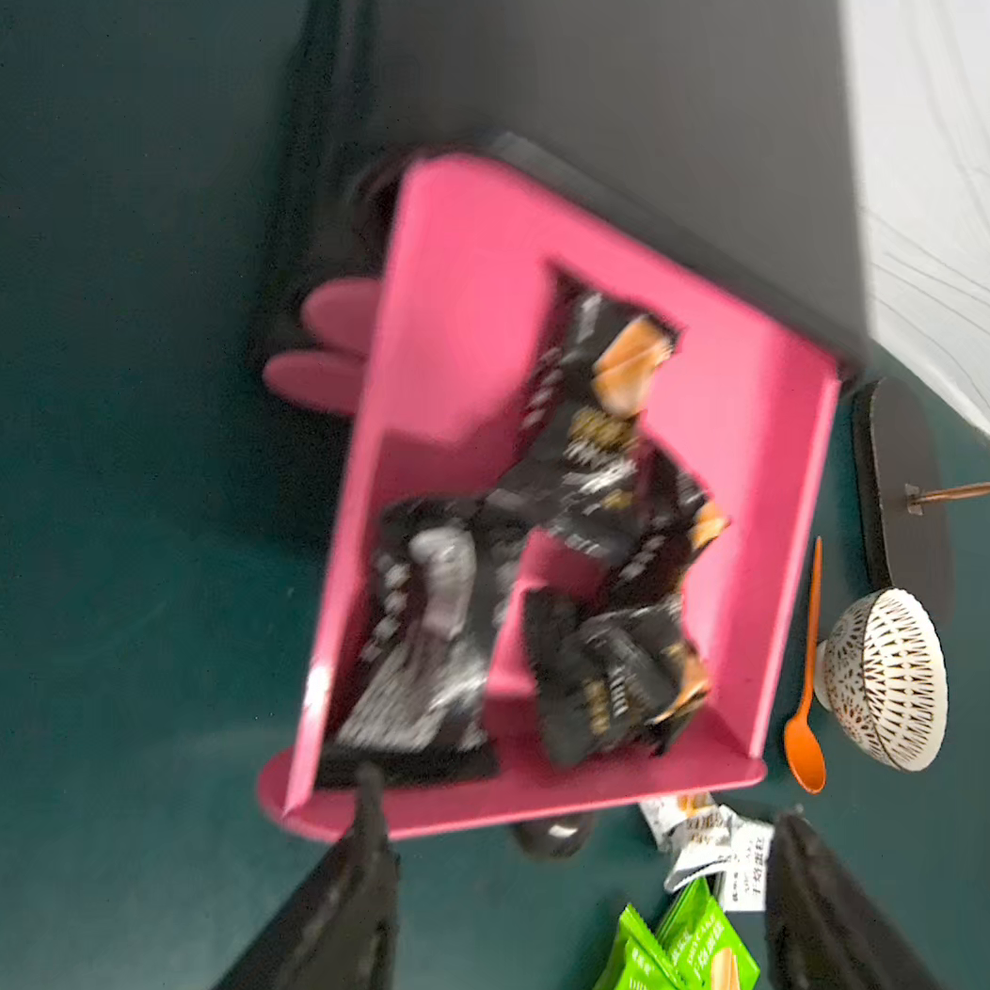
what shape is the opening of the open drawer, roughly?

It's roughly rectangular.

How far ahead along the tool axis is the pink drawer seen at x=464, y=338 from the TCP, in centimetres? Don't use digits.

twelve centimetres

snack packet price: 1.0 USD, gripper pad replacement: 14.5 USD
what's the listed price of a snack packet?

The snack packet is listed at 1.0 USD.

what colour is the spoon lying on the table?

The spoon is orange.

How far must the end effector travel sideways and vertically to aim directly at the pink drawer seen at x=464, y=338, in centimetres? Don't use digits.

left: four centimetres and up: four centimetres

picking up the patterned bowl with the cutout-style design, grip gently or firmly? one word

Gently

